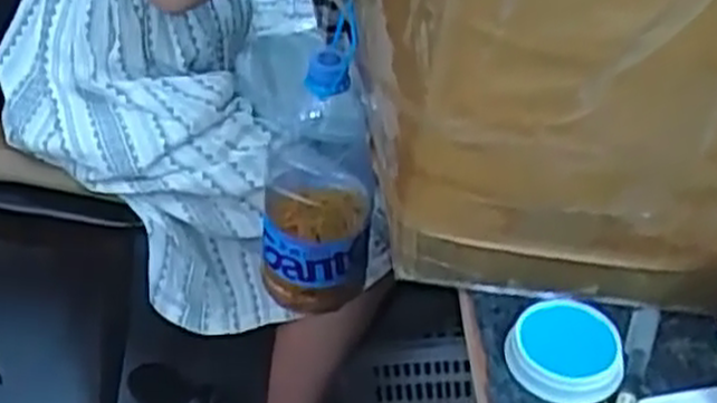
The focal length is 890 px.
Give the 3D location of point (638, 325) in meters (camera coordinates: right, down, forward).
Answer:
(0.165, 0.074, 0.560)

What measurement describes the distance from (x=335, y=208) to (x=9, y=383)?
0.670 meters

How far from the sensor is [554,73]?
0.502 metres

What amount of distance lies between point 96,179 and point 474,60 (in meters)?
0.610

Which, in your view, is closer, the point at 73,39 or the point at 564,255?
the point at 564,255

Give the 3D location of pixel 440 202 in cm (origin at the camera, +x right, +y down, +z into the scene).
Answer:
(4.8, 0.1, 55.2)

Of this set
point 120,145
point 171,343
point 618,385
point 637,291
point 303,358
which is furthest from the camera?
point 171,343

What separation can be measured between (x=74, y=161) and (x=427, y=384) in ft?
1.861

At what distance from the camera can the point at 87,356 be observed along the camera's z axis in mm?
1207

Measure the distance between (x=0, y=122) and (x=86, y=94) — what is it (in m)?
0.142

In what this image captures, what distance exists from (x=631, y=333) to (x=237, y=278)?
594mm

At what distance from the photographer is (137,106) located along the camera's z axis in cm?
97.0

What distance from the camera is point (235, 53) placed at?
1089 mm

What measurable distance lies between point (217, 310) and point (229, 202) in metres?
0.146

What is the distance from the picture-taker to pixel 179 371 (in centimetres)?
134.6

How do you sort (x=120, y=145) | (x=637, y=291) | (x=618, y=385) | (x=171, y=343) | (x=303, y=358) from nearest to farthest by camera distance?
1. (x=618, y=385)
2. (x=637, y=291)
3. (x=120, y=145)
4. (x=303, y=358)
5. (x=171, y=343)

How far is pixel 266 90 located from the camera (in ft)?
3.630

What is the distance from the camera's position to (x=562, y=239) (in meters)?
0.549

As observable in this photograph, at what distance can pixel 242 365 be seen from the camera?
132.7cm

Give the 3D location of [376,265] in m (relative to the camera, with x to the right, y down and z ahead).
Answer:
(0.018, 0.070, 0.989)

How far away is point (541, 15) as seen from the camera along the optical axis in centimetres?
48.9

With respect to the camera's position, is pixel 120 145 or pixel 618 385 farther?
pixel 120 145

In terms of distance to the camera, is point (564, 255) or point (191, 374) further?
point (191, 374)
